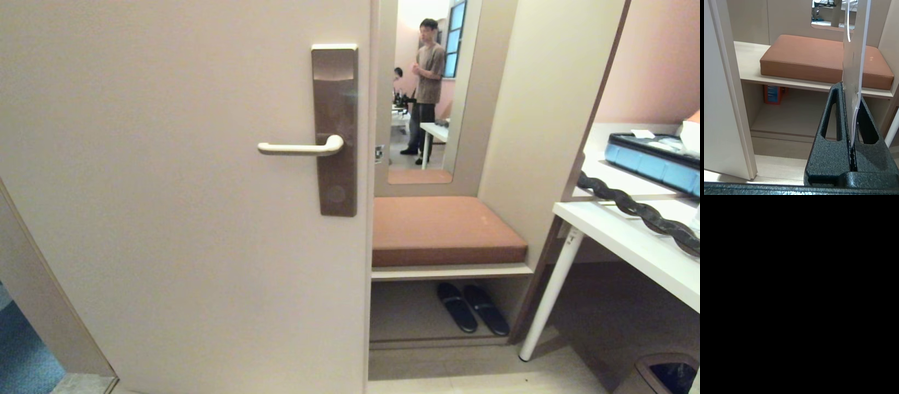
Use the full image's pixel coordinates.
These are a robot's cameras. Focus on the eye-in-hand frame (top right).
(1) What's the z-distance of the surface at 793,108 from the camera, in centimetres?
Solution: 129.9 centimetres
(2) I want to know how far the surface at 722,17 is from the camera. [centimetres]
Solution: 51.8 centimetres
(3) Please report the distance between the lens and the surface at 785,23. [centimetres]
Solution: 122.2 centimetres
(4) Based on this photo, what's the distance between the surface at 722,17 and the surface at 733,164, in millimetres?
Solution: 664 millimetres
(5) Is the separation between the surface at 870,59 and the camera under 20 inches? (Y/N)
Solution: N
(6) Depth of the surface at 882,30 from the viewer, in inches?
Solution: 45.2 inches
